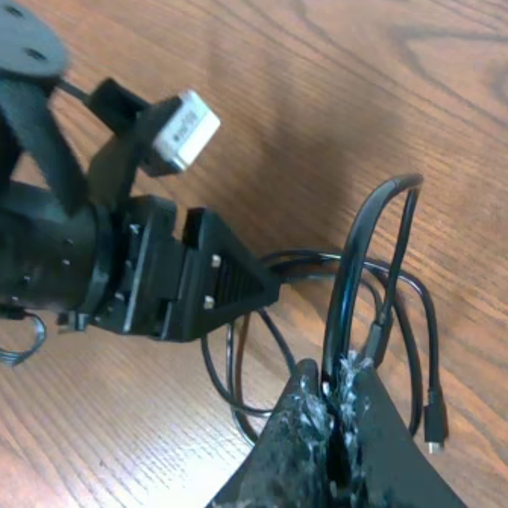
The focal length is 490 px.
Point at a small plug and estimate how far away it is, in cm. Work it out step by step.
Location: (437, 416)
Edges: (434, 389), (437, 452)
Size in pixels = √((437 - 434)² + (452 - 389)²) = 63 px
Actual size ≈ 3.6 cm
Depth = focal length · actual size / size in pixels = 490 · 3.6 / 63 = 28.0 cm
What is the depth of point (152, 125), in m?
0.25
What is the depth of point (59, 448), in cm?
33.5
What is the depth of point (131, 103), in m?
0.26
